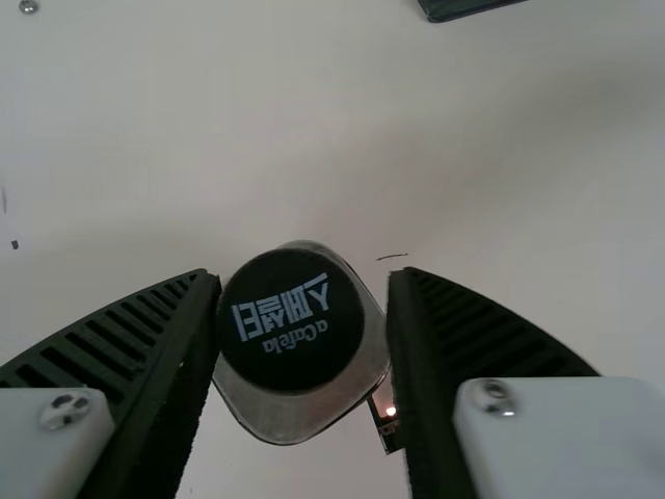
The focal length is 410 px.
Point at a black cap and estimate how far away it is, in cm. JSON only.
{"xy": [292, 316], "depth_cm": 10.5}
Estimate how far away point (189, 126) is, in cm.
30.8
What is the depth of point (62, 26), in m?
0.33
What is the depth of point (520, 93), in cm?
33.7
